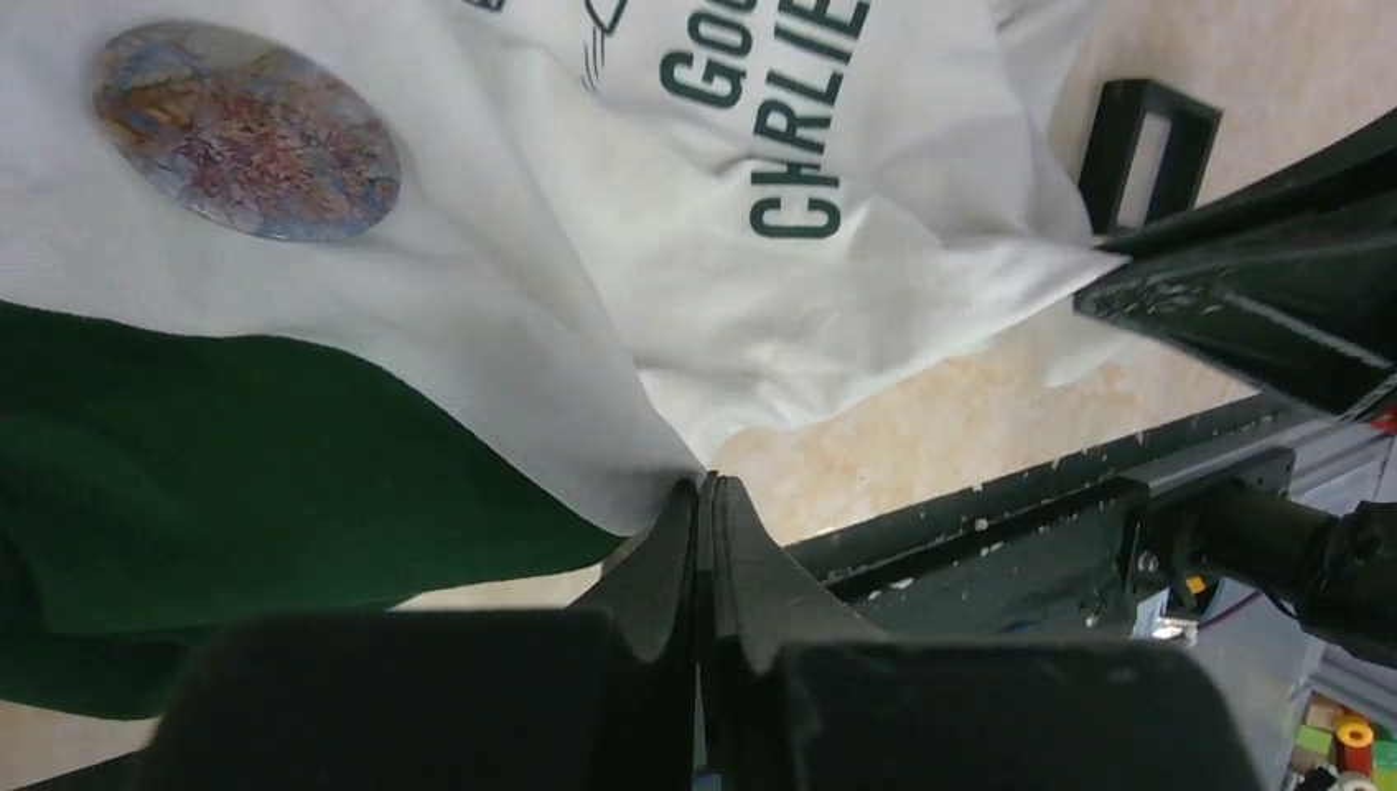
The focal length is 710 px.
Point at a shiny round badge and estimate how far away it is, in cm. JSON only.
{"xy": [254, 139], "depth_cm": 16.8}
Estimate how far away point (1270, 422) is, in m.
0.523
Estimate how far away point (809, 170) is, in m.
0.245
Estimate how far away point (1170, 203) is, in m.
0.351
